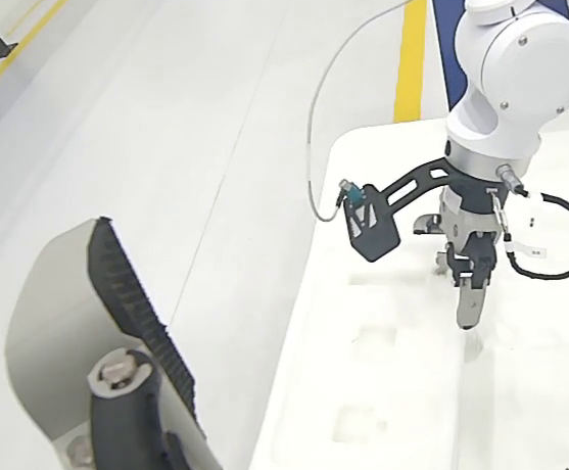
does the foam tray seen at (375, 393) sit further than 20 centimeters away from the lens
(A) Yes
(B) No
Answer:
A
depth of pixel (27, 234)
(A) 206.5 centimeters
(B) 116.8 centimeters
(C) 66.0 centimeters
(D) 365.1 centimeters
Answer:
A
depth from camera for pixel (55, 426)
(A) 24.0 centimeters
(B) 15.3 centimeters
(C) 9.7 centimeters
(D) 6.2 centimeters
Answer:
C
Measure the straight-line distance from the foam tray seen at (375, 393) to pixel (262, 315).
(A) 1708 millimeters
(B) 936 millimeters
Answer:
B
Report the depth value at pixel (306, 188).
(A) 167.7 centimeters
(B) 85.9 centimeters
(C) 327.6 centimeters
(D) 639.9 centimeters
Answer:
A
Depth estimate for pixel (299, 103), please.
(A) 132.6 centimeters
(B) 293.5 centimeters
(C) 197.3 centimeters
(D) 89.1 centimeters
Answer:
C
